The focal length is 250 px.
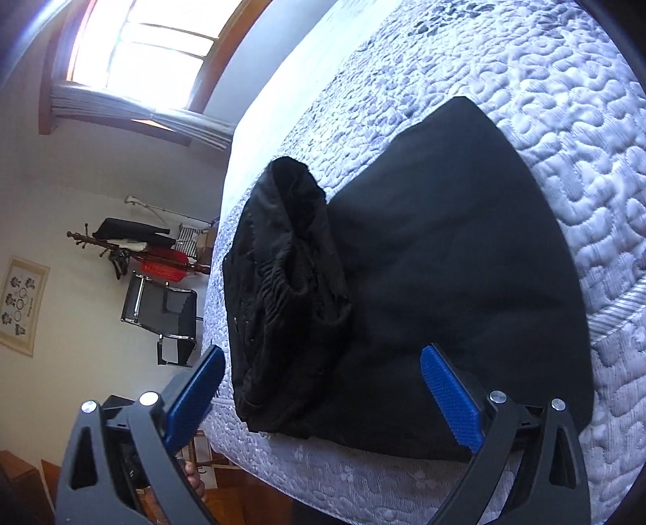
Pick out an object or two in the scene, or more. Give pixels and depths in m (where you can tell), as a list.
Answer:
- coat rack (129,254): 1.699 m
- mattress (363,477): 0.168 m
- pants (444,263)
- black chair (162,315): 1.684 m
- bunched waistband (291,263)

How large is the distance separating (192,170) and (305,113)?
212.2cm

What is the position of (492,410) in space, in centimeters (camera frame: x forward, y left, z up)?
(5.4, -5.3, -4.3)

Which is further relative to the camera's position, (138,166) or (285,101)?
(138,166)

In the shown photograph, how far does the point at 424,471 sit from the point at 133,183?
2971 mm

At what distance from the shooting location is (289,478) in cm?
24.3

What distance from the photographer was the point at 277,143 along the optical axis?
0.622 m

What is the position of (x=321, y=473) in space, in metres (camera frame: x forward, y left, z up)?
(0.207, 0.001, -0.221)

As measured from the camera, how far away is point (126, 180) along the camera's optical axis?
1.859 meters

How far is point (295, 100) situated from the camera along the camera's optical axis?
0.618 meters

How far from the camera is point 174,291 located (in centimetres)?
187.5

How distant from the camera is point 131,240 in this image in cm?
167.0

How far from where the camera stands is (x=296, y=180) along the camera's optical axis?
0.676 feet

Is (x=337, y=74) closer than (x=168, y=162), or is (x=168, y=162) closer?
(x=337, y=74)

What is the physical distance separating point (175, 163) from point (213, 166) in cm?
41.7

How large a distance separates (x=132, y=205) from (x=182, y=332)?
1578 millimetres

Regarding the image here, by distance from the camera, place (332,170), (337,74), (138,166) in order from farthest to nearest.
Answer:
1. (138,166)
2. (337,74)
3. (332,170)

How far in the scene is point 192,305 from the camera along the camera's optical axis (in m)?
1.869
